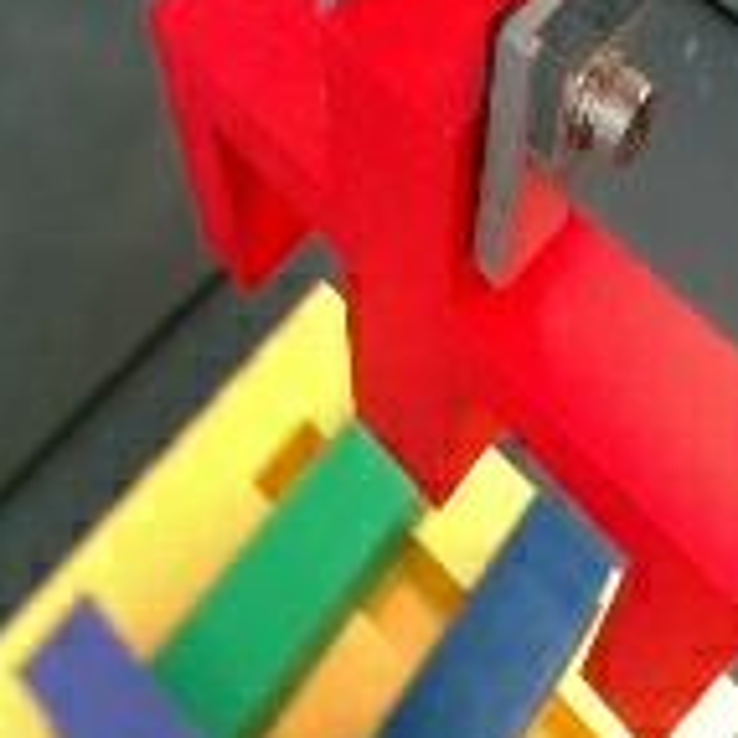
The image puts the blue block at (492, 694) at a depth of 11.2 in.
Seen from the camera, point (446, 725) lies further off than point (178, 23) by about 3.7 in.
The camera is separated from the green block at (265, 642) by 11.5 in.
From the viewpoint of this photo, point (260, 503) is 13.6 in away.
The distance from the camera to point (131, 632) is 12.7 in.
